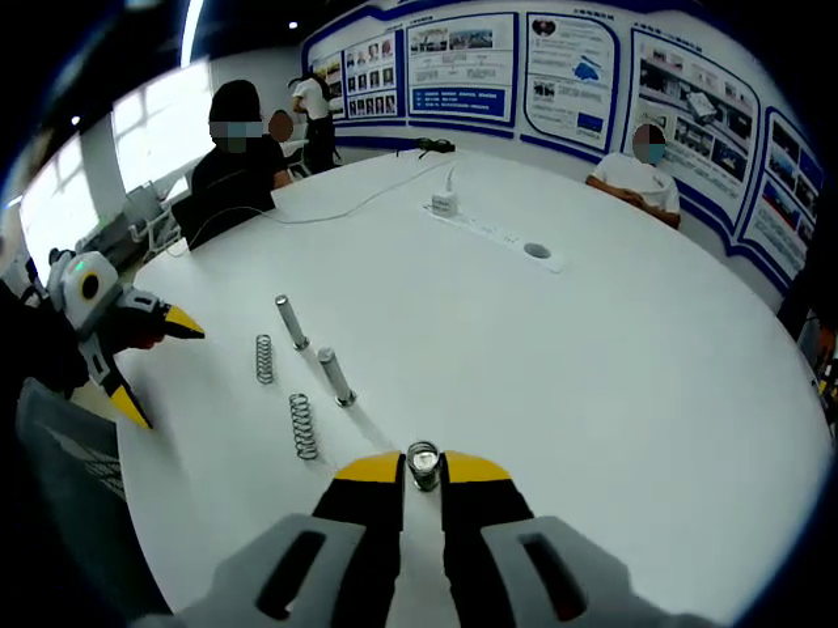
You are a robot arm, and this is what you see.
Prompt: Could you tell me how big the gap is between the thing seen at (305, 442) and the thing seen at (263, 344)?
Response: 2.7 cm

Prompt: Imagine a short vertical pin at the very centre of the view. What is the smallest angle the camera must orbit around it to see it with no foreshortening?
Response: 44°

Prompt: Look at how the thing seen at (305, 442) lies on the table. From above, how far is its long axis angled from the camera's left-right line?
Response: 69°

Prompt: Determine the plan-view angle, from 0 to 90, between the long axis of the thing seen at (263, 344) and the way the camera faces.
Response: 20°

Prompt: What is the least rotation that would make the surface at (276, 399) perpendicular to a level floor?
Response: 90°

